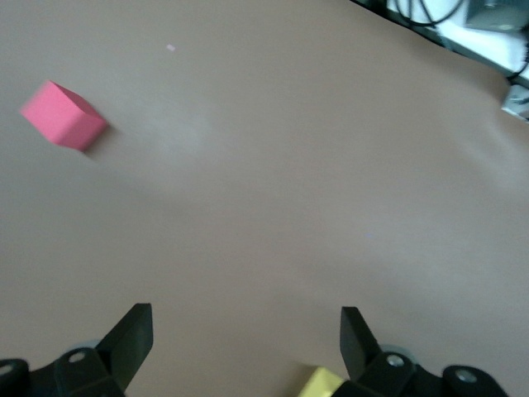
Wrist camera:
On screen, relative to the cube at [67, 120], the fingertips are lower.
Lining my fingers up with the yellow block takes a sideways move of 3.6 inches right.
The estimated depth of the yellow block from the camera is 18.0 inches.
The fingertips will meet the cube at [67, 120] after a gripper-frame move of 10.0 inches left, 5.8 inches up and 10.6 inches forward.
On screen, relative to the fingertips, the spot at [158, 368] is lower.
